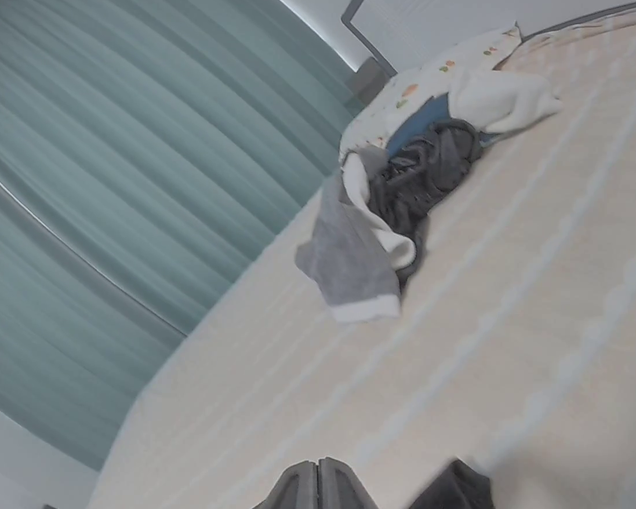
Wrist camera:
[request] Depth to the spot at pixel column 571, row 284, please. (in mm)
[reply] Roughly 182 millimeters
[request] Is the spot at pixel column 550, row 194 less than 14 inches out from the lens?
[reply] Yes
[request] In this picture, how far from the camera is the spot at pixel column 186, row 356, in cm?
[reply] Roughly 99.0 centimeters
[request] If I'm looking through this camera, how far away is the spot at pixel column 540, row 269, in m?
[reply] Roughly 0.214 meters
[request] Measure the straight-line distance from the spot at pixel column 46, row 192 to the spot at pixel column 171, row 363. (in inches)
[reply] Roughly 47.0 inches
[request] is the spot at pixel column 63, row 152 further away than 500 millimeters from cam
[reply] Yes
